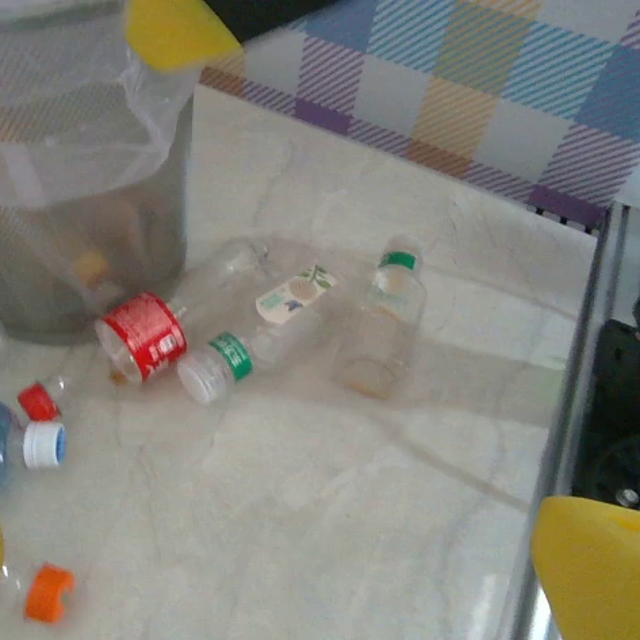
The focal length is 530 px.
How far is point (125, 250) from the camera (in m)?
0.403
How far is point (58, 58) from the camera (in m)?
0.252
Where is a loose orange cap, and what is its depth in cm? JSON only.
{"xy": [49, 591], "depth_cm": 31.0}
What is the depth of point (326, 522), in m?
0.386
